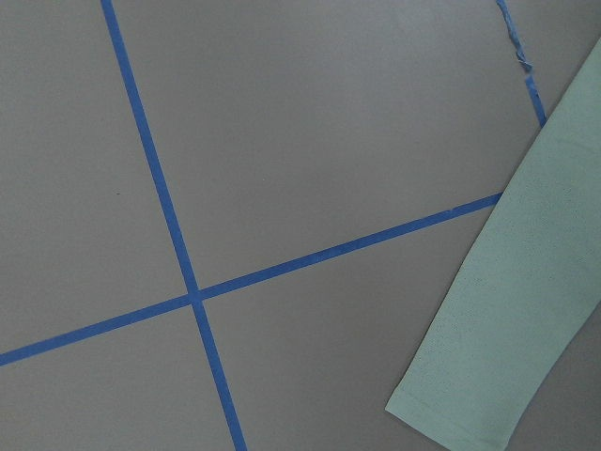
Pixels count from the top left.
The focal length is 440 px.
Please tell me the depth of the spot at (328, 409) as seen from the camera. Tell me briefly.
The range from the camera to the spot at (328, 409) is 0.412 m.
depth of the spot at (438, 422)
Tell me briefly.
The distance between the lens and the spot at (438, 422) is 0.423 m.
Could you check if the spot at (96, 265) is closer to the camera than 0.2 m? Write 1 for yes and 0 for no.
0
